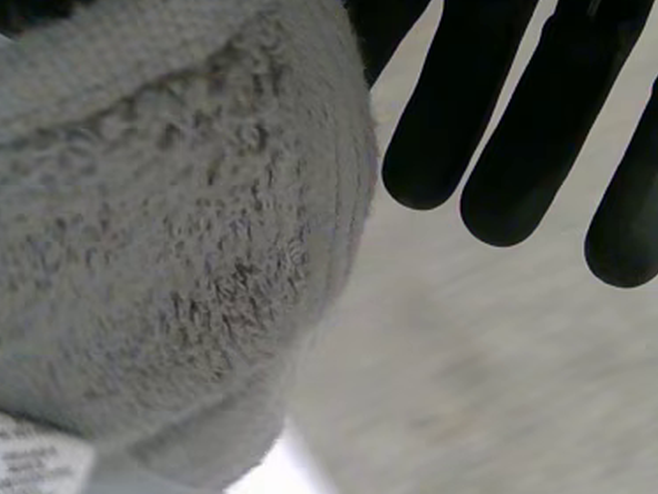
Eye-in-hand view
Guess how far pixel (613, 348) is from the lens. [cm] 51.5cm
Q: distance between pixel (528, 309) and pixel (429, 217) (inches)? 4.2in
